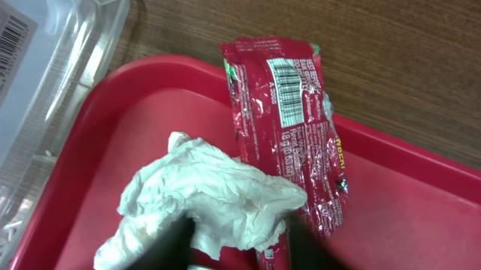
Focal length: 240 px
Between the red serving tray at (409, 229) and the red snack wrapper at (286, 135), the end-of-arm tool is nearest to the red snack wrapper.
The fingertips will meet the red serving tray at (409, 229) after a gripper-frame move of 10.7 cm right, 4.7 cm down and 4.0 cm forward.
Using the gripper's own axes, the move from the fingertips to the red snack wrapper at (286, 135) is 2.2 cm right, 2.1 cm up and 3.5 cm forward.
